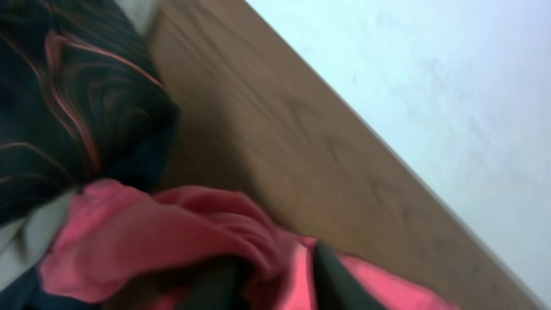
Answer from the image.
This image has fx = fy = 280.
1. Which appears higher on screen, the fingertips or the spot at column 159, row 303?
the fingertips
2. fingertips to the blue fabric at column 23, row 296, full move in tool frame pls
left: 15.5 centimeters, down: 8.0 centimeters and forward: 4.4 centimeters
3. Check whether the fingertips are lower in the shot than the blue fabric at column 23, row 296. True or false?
false
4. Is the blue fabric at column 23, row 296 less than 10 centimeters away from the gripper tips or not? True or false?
false
